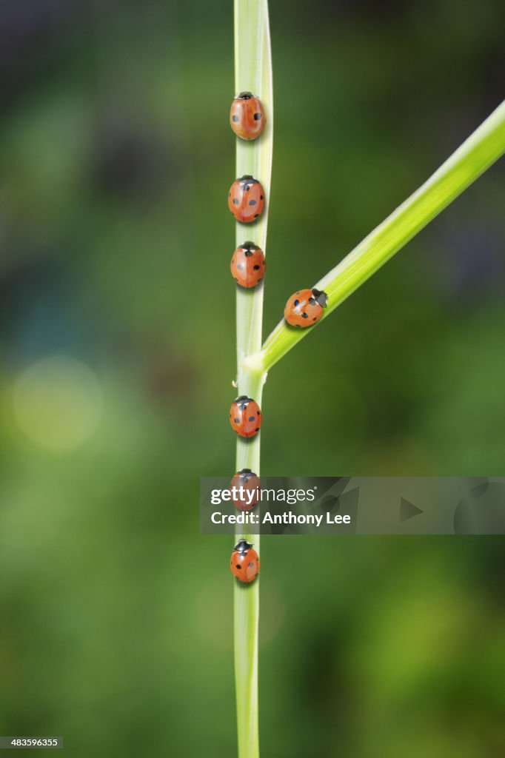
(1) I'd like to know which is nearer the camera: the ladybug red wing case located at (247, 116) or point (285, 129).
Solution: the ladybug red wing case located at (247, 116)
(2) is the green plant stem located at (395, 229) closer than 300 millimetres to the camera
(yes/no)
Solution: yes
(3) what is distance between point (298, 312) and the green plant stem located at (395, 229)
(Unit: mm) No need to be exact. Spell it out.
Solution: twenty-one millimetres
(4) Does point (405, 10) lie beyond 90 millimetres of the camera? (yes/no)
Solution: yes
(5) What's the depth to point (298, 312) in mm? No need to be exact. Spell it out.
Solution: one hundred sixty millimetres
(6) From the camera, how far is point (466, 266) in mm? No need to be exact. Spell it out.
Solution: two hundred eight millimetres
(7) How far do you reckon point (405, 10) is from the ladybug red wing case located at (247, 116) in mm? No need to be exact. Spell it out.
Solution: sixty-four millimetres
